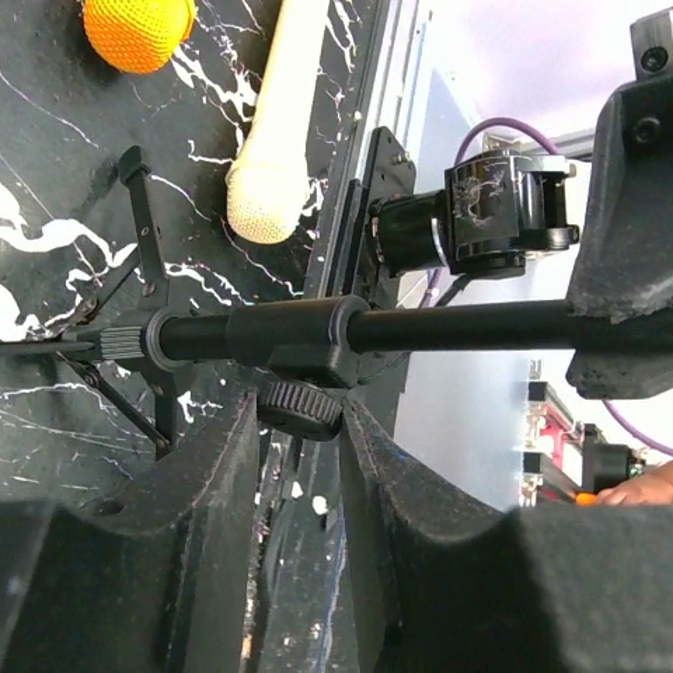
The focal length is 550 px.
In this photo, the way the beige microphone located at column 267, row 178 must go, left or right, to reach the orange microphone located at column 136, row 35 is left.
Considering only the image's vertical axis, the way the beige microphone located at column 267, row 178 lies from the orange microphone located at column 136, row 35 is down.
